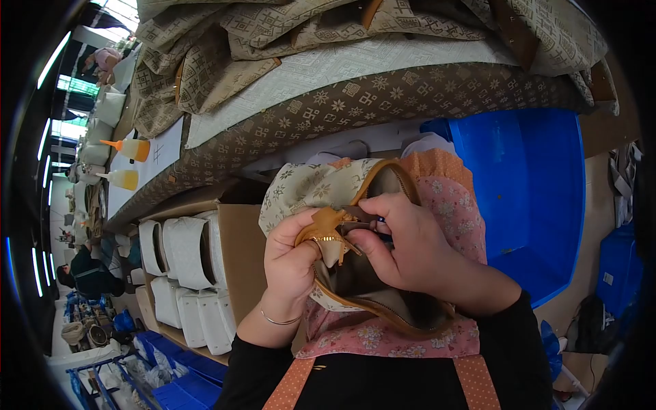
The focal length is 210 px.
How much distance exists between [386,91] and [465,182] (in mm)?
242

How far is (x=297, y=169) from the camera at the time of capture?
28.2 centimetres

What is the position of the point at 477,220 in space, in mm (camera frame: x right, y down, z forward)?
(301, 25, 353)

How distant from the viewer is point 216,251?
1.988ft

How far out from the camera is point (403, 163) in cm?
44.8

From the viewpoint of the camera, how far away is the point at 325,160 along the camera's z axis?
0.49 metres

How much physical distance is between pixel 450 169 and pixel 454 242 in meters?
0.14

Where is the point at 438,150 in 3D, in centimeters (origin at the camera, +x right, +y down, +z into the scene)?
(21.5, -11.6, 36.8)

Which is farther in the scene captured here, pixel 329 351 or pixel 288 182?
pixel 288 182

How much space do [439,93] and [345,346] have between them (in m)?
0.38

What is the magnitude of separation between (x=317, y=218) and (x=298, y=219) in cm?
3.3

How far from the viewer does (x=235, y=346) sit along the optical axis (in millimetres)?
274

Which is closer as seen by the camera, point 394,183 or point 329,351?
point 329,351

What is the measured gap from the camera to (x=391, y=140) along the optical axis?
80.6 centimetres

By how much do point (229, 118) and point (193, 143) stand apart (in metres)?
0.11

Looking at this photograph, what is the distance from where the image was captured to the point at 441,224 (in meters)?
0.36

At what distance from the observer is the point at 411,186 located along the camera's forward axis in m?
0.24

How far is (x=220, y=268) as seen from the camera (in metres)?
0.60

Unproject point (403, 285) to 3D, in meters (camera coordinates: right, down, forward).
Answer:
(0.065, 0.069, 0.173)

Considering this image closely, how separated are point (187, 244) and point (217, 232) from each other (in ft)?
0.46
